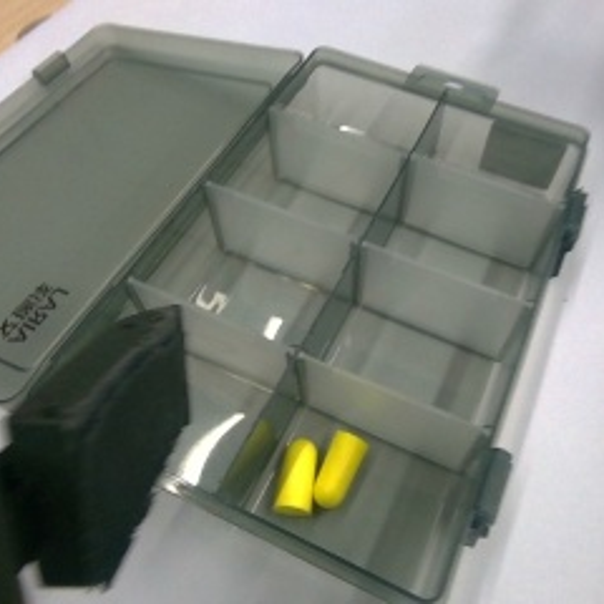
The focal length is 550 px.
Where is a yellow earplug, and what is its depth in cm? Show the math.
Position in the image: (348, 446)
Opposite edges: (324, 507), (353, 435)
Size in the image = √((353 - 324)² + (507 - 435)²) = 78 px
Actual size ≈ 2.5 cm
Distance = focal length × actual size / size in the image = 550 × 2.5 / 78 = 17.6 cm
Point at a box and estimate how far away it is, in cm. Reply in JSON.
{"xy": [320, 197], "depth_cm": 25.9}
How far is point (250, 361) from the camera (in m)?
0.194
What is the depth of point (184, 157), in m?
0.263
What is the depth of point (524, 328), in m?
0.179
